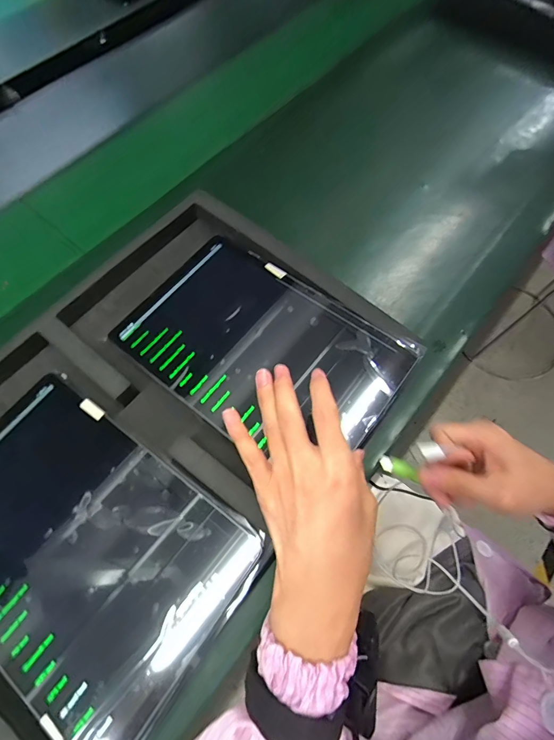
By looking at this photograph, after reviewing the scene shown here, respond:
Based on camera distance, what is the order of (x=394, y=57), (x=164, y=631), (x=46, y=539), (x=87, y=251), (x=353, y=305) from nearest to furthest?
(x=164, y=631)
(x=46, y=539)
(x=353, y=305)
(x=87, y=251)
(x=394, y=57)

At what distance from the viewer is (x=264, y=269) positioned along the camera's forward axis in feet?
1.258

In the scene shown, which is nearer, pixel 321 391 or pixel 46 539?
pixel 321 391

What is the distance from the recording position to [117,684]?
0.789 feet

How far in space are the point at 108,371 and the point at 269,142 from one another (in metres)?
0.489

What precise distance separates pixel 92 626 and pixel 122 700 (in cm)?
4.9

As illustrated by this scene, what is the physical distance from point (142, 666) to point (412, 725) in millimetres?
270

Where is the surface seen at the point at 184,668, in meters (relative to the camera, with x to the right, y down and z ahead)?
(-0.061, 0.199, 0.243)

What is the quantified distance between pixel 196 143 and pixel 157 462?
45.8 centimetres

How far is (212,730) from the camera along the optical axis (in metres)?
0.218

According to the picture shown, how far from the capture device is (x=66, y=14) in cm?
68.5

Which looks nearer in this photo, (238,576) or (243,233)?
(238,576)

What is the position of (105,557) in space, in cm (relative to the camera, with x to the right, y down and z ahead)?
(-12.9, 14.0, 27.3)

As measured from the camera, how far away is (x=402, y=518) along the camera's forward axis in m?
0.412

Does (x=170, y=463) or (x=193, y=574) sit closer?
(x=193, y=574)

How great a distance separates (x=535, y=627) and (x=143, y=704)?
0.342 m

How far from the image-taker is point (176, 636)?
0.820 feet

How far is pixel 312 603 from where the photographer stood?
213 mm

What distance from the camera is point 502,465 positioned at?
0.894 ft

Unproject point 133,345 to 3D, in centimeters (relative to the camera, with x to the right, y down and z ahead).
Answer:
(-13.9, -2.3, 35.2)

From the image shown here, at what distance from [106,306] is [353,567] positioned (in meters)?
0.332

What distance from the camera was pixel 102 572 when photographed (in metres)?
0.268

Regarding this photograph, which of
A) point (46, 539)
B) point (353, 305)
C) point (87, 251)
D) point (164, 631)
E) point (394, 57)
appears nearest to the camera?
point (164, 631)
